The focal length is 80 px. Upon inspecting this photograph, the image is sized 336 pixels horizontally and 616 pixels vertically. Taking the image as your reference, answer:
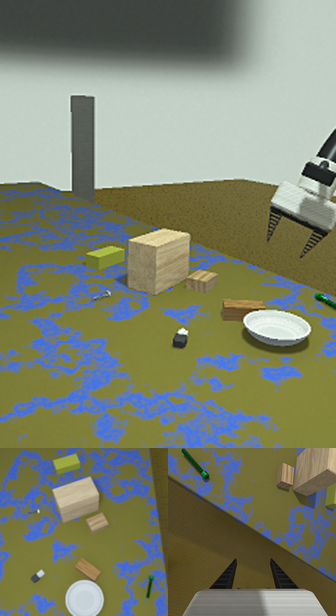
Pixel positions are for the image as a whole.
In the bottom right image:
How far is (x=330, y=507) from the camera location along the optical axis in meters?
0.28

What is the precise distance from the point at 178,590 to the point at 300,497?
103.3 cm

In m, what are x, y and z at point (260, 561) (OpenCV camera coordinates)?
(0.097, 0.338, 0.874)

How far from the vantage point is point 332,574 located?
28.5 centimetres

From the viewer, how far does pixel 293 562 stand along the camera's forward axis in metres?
1.03

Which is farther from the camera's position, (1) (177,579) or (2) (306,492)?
(1) (177,579)

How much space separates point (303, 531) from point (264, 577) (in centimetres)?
83.8

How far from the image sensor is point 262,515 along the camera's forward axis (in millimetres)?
193

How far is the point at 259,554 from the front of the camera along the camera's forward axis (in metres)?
0.87

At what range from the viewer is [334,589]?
1.32m

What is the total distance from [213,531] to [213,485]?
2.079 ft

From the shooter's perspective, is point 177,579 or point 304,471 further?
point 177,579

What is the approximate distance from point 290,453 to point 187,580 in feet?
3.33

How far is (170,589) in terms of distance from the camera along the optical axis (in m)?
0.62

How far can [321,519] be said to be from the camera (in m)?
0.27

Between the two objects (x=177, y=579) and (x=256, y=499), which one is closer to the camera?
(x=256, y=499)

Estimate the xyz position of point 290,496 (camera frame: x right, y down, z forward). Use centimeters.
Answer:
(10.9, -10.0, 22.1)
